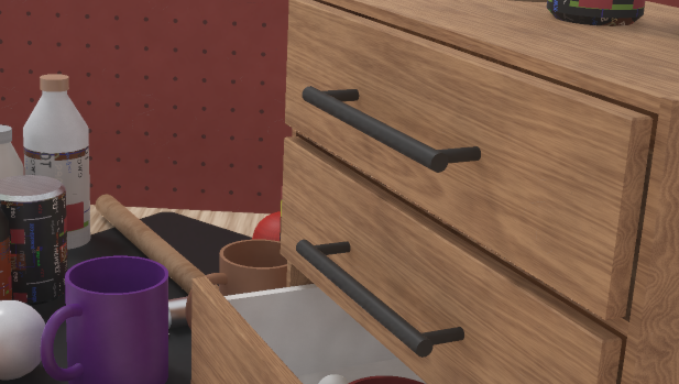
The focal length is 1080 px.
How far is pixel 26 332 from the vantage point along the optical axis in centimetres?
86.0

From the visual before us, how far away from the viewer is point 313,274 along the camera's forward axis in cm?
81.2

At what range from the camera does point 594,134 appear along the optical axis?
0.50 m

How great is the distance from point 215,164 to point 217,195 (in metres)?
0.04

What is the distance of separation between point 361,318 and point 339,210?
3.04 inches

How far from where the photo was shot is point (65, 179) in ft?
3.75

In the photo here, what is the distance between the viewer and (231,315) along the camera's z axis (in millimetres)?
777

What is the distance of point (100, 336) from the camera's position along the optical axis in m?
0.84

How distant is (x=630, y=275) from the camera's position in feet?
1.66

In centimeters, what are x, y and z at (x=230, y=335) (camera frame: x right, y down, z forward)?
(-7.8, 10.2, 76.9)

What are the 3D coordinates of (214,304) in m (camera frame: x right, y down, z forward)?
(-0.093, 0.083, 0.796)

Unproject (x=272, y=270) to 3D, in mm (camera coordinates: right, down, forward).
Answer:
(-57, 66, 912)

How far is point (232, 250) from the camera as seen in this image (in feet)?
3.16

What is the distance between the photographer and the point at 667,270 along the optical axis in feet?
1.64

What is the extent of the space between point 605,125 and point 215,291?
402 millimetres
